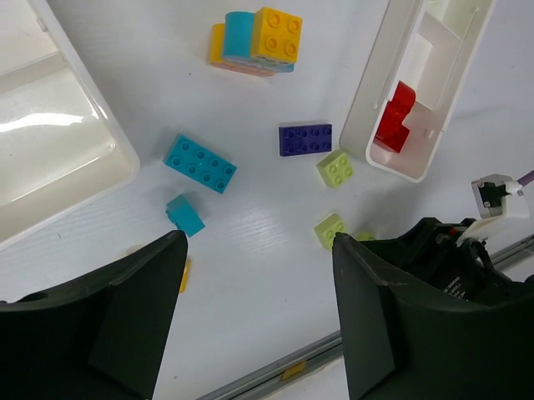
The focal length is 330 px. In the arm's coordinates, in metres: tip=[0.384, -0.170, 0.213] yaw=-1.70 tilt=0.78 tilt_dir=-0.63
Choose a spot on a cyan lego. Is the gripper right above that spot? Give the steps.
Cyan lego: pixel (200, 164)
Spot straight below the gripper: (176, 179)
Error right in the picture ≈ 0.020 m
Error up in the picture ≈ 0.017 m
Picture right, in the arm's axes = (cos(yaw), sin(yaw)) = (cos(-1.70), sin(-1.70)) = (-0.129, -0.992)
Picture up, in the arm's axes = (-sin(yaw), cos(yaw)) = (0.992, -0.129)
Move = error right × picture right + error up × picture up = 0.020 × (-0.129, -0.992) + 0.017 × (0.992, -0.129) = (0.014, -0.022) m
Goal = tip + move = (0.384, -0.170) + (0.014, -0.022) = (0.398, -0.192) m
Distance to move = √(0.014² + (-0.022)²) = 0.026 m
Lined up (within 0.02 m)? 0.026 ≥ 0.02, so no
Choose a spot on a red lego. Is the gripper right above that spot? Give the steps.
Red lego: pixel (394, 125)
Spot straight below the gripper: (176, 179)
Error right in the picture ≈ 0.236 m
Error up in the picture ≈ 0.055 m
Picture right, in the arm's axes = (cos(yaw), sin(yaw)) = (cos(-1.70), sin(-1.70)) = (-0.129, -0.992)
Picture up, in the arm's axes = (-sin(yaw), cos(yaw)) = (0.992, -0.129)
Move = error right × picture right + error up × picture up = 0.236 × (-0.129, -0.992) + 0.055 × (0.992, -0.129) = (0.024, -0.241) m
Goal = tip + move = (0.384, -0.170) + (0.024, -0.241) = (0.408, -0.411) m
Distance to move = √(0.024² + (-0.241)²) = 0.242 m
Lined up (within 0.02 m)? 0.242 ≥ 0.02, so no
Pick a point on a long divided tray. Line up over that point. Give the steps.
Long divided tray: pixel (371, 92)
Spot straight below the gripper: (176, 179)
Error right in the picture ≈ 0.209 m
Error up in the picture ≈ 0.090 m
Picture right, in the arm's axes = (cos(yaw), sin(yaw)) = (cos(-1.70), sin(-1.70)) = (-0.129, -0.992)
Picture up, in the arm's axes = (-sin(yaw), cos(yaw)) = (0.992, -0.129)
Move = error right × picture right + error up × picture up = 0.209 × (-0.129, -0.992) + 0.090 × (0.992, -0.129) = (0.062, -0.219) m
Goal = tip + move = (0.384, -0.170) + (0.062, -0.219) = (0.446, -0.389) m
Distance to move = √(0.062² + (-0.219)²) = 0.228 m
Already lined up (within 0.02 m)? 0.228 ≥ 0.02, so no
